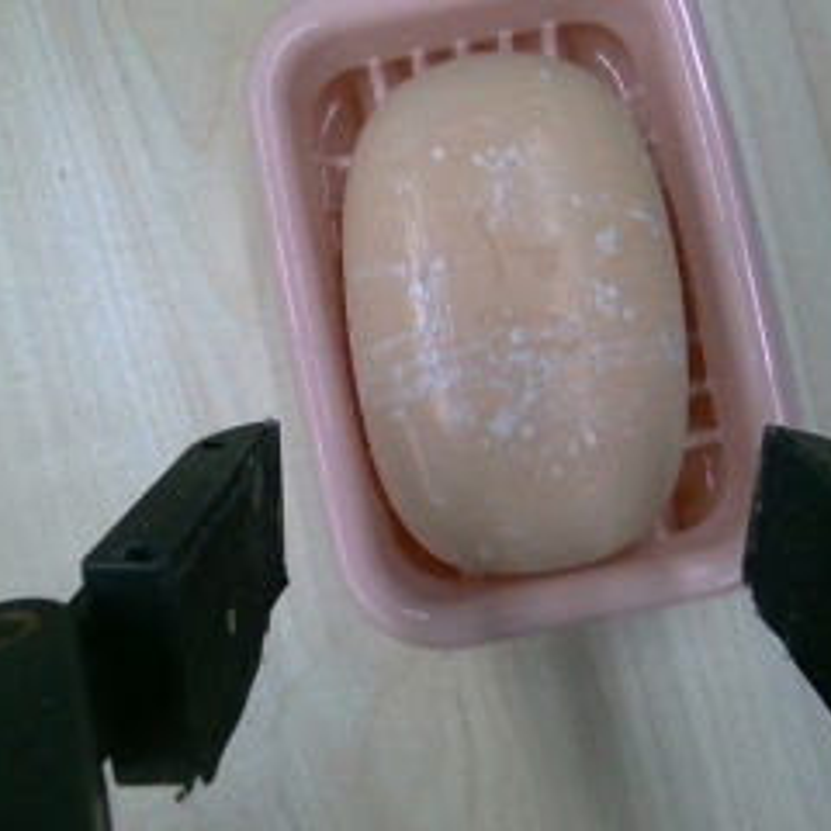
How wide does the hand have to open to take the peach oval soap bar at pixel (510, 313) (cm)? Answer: The physical width of the peach oval soap bar at pixel (510, 313) comes out to 5.7 centimetres.
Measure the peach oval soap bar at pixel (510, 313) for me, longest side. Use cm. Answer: Along its longest axis, the peach oval soap bar at pixel (510, 313) measures 9.0 centimetres.
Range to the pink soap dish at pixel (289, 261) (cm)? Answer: The estimated depth of the pink soap dish at pixel (289, 261) from the camera is 13.5 centimetres.
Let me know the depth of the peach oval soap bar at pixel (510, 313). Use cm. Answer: The z-distance from the camera to the peach oval soap bar at pixel (510, 313) is 12.2 centimetres.
